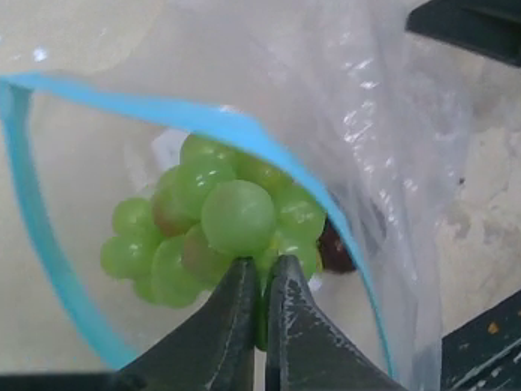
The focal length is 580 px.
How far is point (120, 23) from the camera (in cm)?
32.5
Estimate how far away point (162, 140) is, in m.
0.32
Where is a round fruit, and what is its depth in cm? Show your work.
Pixel: (237, 210)
Edges: (201, 218), (274, 218)
Apparent size = 274 - 201 = 73 px
Actual size ≈ 1.8 cm
Distance = focal length × actual size / apparent size = 580 × 1.8 / 73 = 14.3 cm
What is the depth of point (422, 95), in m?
0.42
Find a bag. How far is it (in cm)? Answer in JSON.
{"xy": [283, 59], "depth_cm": 37.1}
